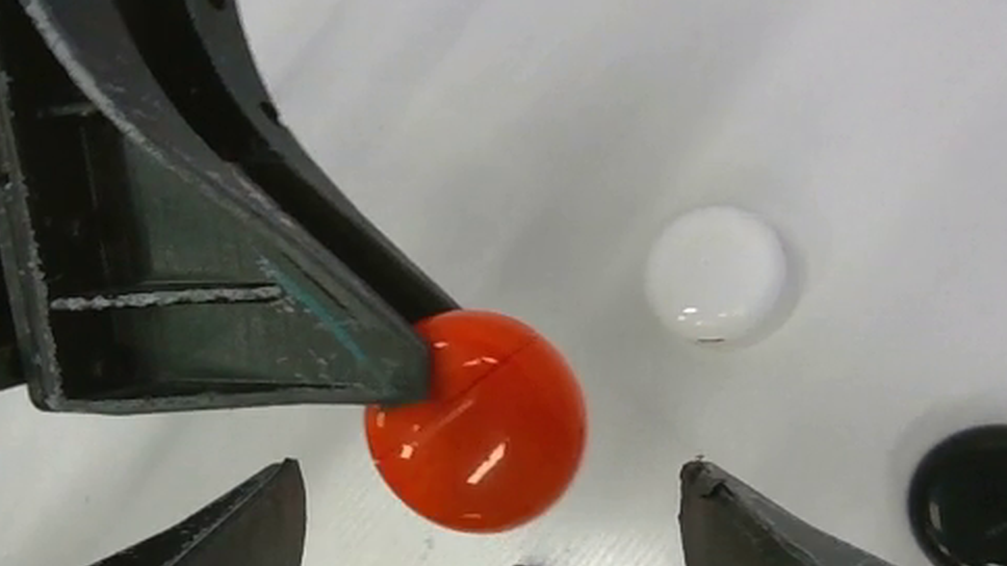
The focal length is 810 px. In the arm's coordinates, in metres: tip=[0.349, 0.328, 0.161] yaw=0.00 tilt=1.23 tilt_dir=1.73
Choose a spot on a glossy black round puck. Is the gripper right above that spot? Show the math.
Glossy black round puck: at (1003, 498)
Where the gripper would land: (531, 494)
Offset right in the picture ≈ 0.099 m
Offset up in the picture ≈ 0.008 m
Picture right, in the arm's axes = (cos(yaw), sin(yaw)) = (cos(0.00), sin(0.00)) = (1.000, 0.000)
Picture up, in the arm's axes = (-sin(yaw), cos(yaw)) = (0.000, 1.000)
Move = offset right × picture right + offset up × picture up = 0.099 × (1.000, 0.000) + 0.008 × (0.000, 1.000) = (0.099, 0.008) m
Goal = tip + move = (0.349, 0.328) + (0.099, 0.008) = (0.448, 0.336) m
Distance to move = √(0.099² + 0.008²) = 0.099 m
Lined up (within 0.02 m)? 0.099 ≥ 0.02, so no
